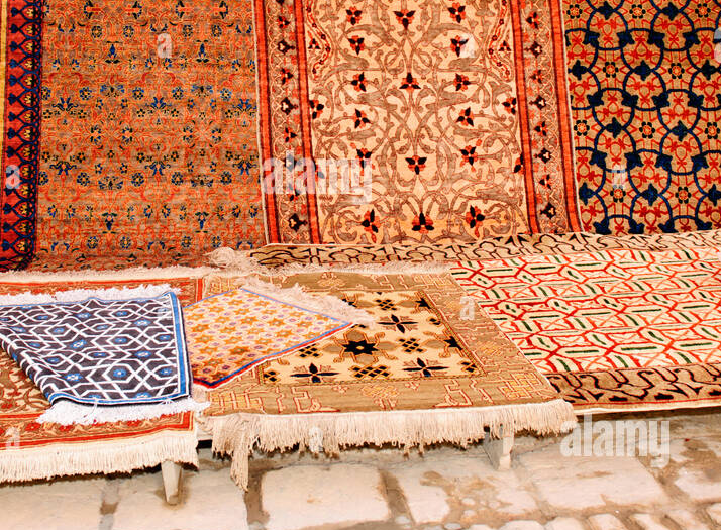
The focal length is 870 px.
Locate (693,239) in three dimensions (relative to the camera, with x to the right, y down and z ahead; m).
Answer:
(1.44, -0.11, 3.86)

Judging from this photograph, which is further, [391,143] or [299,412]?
[391,143]

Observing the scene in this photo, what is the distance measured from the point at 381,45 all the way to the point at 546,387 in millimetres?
1890

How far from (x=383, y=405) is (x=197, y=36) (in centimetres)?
203

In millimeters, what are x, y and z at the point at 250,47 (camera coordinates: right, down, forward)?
(-480, -951, 3755)

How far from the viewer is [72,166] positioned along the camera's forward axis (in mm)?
3596

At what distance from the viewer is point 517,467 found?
2737mm

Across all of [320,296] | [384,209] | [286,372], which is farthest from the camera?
[384,209]

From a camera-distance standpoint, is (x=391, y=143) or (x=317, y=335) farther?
(x=391, y=143)

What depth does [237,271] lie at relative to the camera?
11.1ft

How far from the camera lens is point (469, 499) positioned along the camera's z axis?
2532 mm

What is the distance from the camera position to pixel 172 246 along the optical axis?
3.59 meters

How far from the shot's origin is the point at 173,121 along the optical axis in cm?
367

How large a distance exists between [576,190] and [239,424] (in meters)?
2.15

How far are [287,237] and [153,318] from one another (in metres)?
0.97

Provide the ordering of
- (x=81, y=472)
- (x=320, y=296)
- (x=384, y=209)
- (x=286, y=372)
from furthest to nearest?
(x=384, y=209), (x=320, y=296), (x=286, y=372), (x=81, y=472)

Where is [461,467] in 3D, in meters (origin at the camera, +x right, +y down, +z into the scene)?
(0.31, 0.62, 2.71)

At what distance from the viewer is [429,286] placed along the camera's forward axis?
3.32 metres

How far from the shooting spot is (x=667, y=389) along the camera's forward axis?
8.60 feet

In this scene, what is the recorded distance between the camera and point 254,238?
3663mm

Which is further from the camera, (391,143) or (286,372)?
(391,143)

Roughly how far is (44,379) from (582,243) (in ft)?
7.60

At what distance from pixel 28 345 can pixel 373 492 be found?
1.11 m
